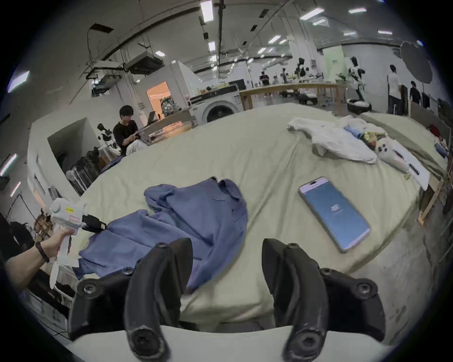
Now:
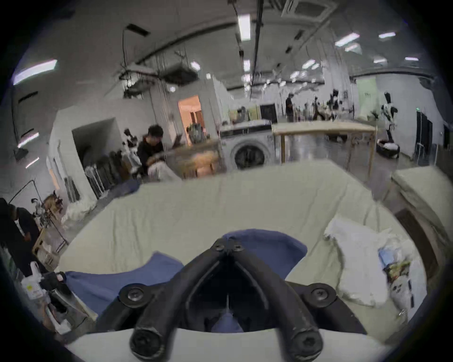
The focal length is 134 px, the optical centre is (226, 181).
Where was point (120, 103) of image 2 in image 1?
[90, 102]
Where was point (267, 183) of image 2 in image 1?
[235, 120]
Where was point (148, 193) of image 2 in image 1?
[129, 159]
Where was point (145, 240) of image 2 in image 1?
[129, 181]
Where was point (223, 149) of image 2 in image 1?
[195, 114]
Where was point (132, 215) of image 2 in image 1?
[116, 175]
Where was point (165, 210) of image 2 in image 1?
[147, 159]
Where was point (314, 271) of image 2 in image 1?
[286, 147]
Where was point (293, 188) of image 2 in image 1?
[258, 118]
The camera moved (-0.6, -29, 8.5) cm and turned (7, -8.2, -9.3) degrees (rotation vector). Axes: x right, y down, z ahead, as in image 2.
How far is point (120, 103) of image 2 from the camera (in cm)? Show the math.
Match in image 1: (90, 102)
Lens distortion: too large to triangulate
Depth by eye ≈ 360.0 cm
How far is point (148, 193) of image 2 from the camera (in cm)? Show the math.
Match in image 1: (129, 159)
Lens distortion: too large to triangulate
Depth by eye ≈ 100.4 cm
